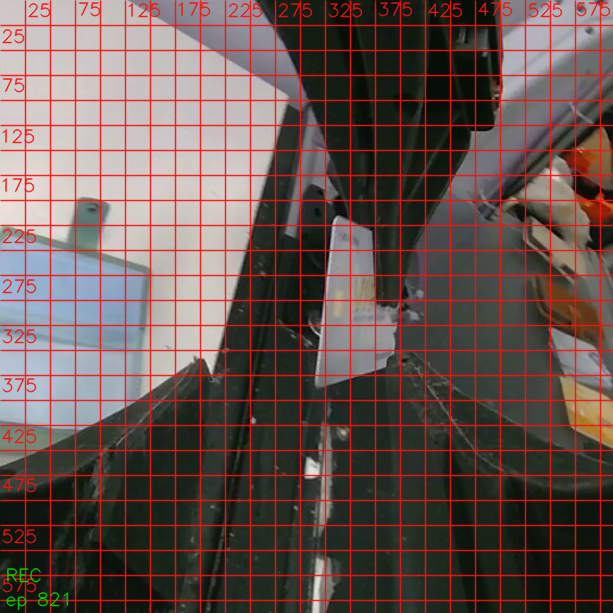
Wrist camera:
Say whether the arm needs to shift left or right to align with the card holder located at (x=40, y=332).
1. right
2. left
2. left
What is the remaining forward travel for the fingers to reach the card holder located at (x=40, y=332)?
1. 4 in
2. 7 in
1. 4 in
